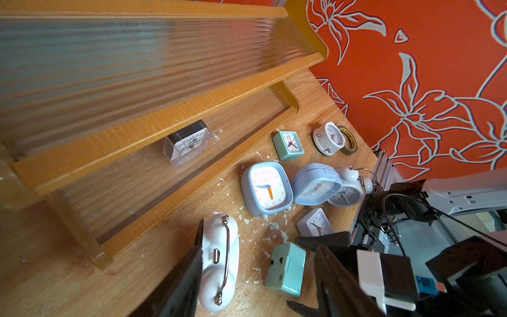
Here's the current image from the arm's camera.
(1) Is the gripper lined up with the teal clock @ (x=286, y=140) to within 5 cm?
A. No
B. Yes
Solution: A
(2) Is the tool tip closer to the pale-blue rounded-square clock @ (x=266, y=188) or the small white square clock @ (x=314, y=226)?
A. the small white square clock
B. the pale-blue rounded-square clock
Solution: B
(3) remaining end effector advance to the teal clock @ (x=286, y=140)?
A. 7.5 cm
B. 15.7 cm
C. 32.8 cm
D. 3.6 cm
Solution: C
